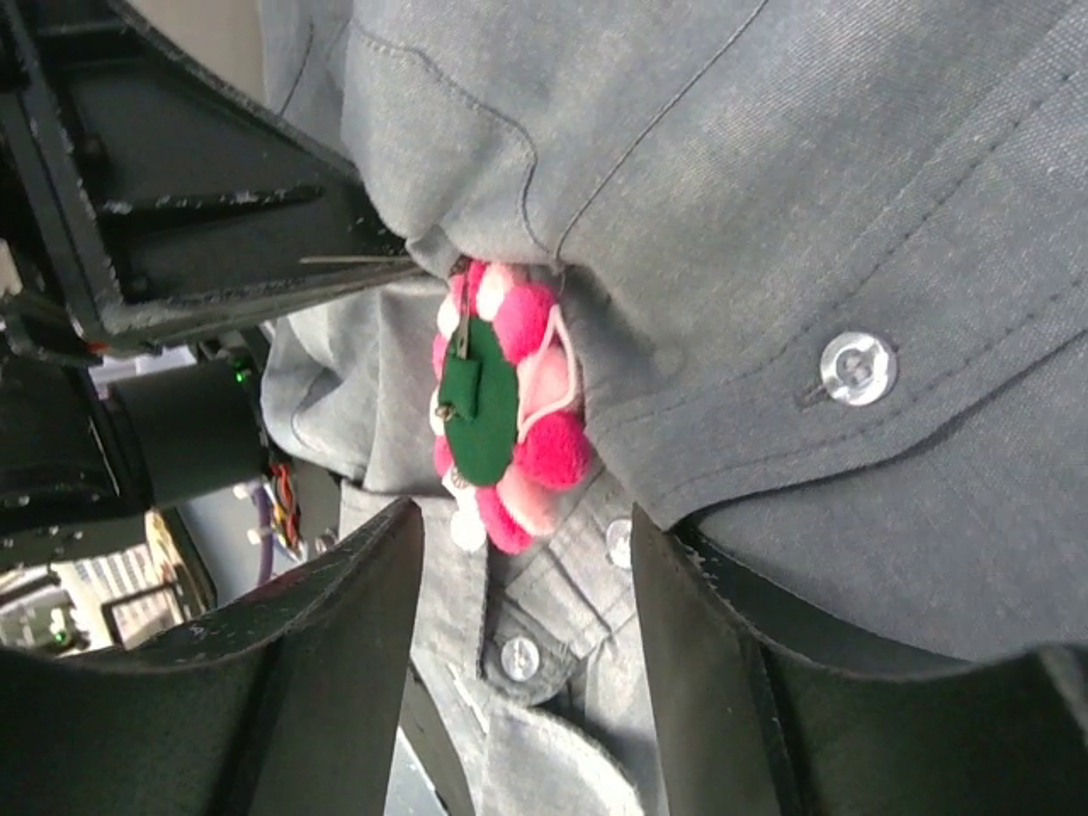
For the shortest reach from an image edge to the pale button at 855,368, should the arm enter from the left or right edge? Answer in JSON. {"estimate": "right"}
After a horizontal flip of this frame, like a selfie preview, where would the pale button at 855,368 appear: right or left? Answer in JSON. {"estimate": "left"}
